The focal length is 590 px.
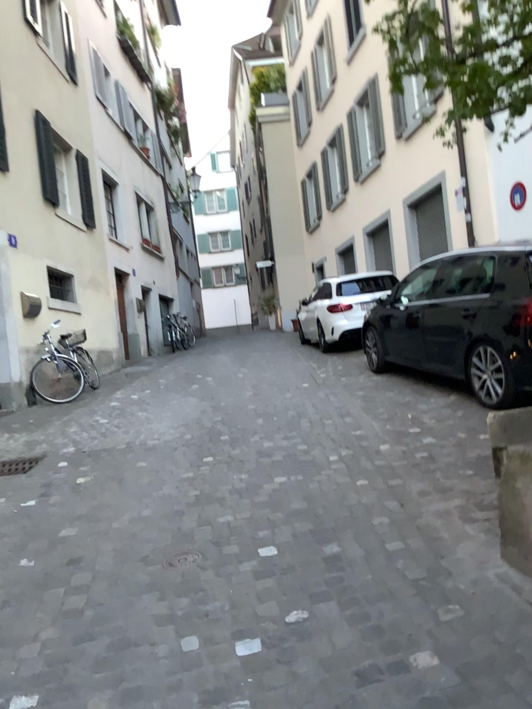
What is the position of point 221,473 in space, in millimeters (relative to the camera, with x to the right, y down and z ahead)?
(-288, 849, 3934)

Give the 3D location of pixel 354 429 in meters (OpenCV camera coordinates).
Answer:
(0.70, 0.64, 4.56)

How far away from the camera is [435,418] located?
4.49 meters

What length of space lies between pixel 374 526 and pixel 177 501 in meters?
1.25

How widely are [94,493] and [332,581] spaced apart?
199 centimetres

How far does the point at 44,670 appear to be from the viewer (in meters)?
2.07

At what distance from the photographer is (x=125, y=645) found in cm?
215

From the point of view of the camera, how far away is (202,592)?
242 cm

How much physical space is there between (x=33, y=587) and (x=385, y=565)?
1.57 m

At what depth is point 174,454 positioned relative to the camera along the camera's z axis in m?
4.52

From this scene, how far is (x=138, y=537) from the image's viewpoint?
306 cm

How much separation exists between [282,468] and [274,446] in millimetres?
538

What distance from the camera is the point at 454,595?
2170 millimetres

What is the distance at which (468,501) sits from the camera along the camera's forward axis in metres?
2.95

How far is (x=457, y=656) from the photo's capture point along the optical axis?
1.86 metres

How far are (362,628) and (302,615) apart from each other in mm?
239

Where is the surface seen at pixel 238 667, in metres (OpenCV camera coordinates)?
(-0.09, 1.06, 1.94)
